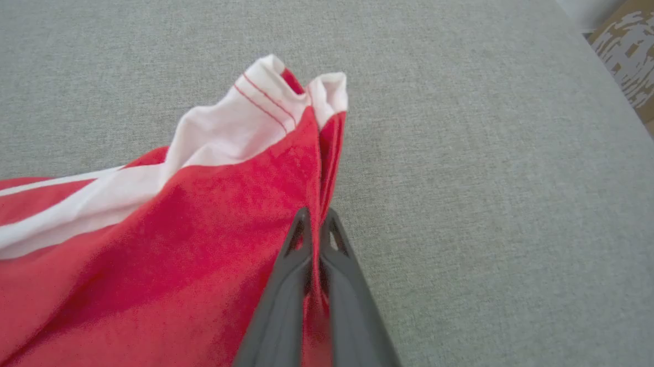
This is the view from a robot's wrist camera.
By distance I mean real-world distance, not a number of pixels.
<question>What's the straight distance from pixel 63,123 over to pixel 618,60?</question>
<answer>94.1 centimetres.</answer>
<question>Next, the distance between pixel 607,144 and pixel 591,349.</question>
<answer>13.6 centimetres.</answer>
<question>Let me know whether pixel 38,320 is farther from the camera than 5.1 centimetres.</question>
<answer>Yes.</answer>
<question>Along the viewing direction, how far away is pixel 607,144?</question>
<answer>19.0 centimetres.</answer>
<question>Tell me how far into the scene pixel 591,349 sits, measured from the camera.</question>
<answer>14.7 centimetres.</answer>
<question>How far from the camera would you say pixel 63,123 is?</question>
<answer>15.3 centimetres.</answer>
